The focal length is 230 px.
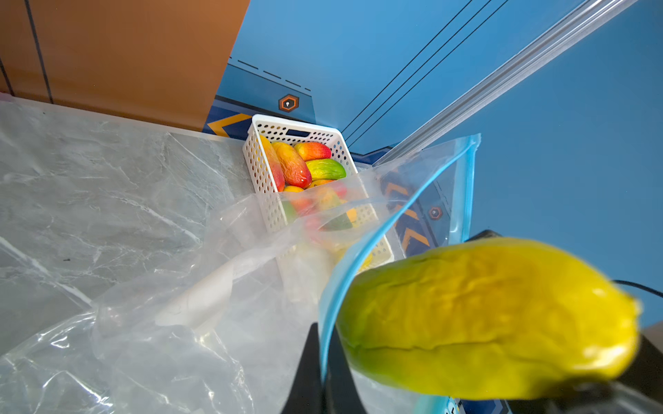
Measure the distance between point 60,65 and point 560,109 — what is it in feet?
2.95

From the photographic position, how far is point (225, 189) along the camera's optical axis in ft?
1.43

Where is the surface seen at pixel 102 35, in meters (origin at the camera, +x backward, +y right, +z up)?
(-0.291, -0.279, 0.198)

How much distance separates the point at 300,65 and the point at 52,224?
0.40 meters

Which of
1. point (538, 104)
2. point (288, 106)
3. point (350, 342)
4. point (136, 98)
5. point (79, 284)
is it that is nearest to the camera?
point (350, 342)

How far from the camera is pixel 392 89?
539 mm

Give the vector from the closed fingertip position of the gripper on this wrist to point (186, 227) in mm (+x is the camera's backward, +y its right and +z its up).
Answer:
(-272, -218, 14)

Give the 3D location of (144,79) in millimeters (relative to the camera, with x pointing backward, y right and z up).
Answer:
(-353, -275, 177)

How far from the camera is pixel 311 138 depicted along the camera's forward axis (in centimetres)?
57.8

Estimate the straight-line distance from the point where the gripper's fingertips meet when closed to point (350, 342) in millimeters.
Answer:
14

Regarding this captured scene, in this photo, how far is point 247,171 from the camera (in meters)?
0.48

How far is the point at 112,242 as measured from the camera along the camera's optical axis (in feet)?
1.00

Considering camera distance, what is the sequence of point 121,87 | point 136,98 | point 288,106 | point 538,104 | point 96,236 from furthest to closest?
point 538,104, point 288,106, point 136,98, point 121,87, point 96,236

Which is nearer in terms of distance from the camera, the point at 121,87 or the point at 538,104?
the point at 121,87

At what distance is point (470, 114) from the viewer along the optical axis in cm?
64.7

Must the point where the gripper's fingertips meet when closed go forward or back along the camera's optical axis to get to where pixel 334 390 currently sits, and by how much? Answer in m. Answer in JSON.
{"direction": "back", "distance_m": 0.034}

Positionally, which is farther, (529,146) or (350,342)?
(529,146)

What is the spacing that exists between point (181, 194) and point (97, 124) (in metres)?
0.15

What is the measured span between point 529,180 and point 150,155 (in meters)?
0.79

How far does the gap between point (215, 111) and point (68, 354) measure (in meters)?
0.38

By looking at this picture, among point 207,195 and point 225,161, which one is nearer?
point 207,195

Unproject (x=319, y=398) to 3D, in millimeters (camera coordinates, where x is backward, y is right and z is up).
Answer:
(-61, -1, -48)

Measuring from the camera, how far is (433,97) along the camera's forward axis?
60.6cm

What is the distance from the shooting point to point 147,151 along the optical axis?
379 mm

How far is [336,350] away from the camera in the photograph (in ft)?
0.25

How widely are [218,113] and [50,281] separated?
1.076 ft

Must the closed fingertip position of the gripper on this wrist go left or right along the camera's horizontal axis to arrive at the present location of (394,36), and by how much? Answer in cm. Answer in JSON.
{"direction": "right", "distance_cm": 12.6}
